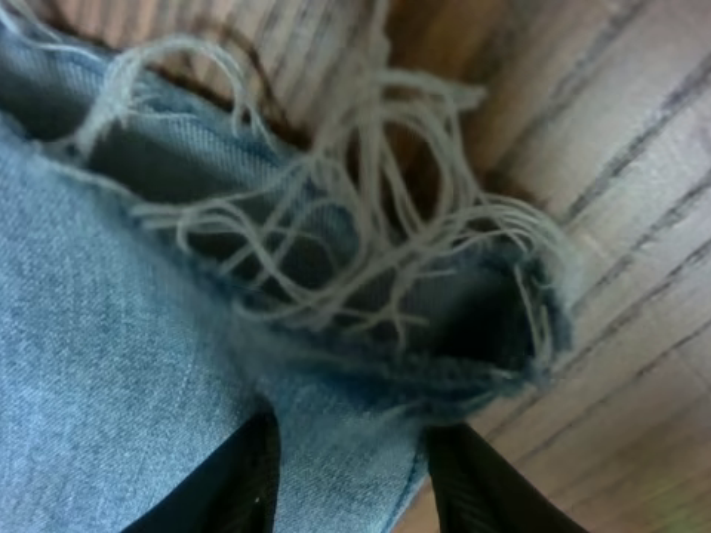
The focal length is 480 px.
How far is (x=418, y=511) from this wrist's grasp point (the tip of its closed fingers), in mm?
29

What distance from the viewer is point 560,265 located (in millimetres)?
71

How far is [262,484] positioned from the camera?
3.19 inches

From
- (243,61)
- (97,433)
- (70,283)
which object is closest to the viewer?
(243,61)

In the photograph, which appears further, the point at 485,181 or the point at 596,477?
the point at 596,477

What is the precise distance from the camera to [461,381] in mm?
82

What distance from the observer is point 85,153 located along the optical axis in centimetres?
6.9

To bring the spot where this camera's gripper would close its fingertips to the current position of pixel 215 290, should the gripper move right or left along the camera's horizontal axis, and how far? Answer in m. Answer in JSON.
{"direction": "left", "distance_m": 0.022}

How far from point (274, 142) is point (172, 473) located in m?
0.080

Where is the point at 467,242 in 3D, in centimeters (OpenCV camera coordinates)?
(1.6, -0.4, 7.0)

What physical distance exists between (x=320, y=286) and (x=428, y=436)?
1.49 inches

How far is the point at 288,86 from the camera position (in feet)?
0.201

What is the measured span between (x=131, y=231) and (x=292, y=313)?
28 mm

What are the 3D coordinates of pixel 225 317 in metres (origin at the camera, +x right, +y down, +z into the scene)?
(-0.022, 0.009, 0.081)

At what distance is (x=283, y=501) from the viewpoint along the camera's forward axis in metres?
0.104

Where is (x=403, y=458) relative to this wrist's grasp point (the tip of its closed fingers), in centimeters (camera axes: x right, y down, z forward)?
(1.0, 0.4, 0.1)

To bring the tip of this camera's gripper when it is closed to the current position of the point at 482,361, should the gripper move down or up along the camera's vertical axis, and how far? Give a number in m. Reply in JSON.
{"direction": "up", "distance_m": 0.018}

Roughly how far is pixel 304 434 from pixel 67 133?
6.6 cm

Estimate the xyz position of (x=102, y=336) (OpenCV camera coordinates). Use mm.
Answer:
(-47, 13, 89)

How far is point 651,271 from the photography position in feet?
0.229

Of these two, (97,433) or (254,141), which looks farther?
(97,433)

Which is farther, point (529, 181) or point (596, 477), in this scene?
point (596, 477)

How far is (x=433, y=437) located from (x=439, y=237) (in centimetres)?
4.1

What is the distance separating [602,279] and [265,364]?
57 mm

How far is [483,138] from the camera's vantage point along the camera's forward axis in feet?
0.202

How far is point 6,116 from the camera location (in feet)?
0.221

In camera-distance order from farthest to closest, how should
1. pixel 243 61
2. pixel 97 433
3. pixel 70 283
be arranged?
1. pixel 97 433
2. pixel 70 283
3. pixel 243 61
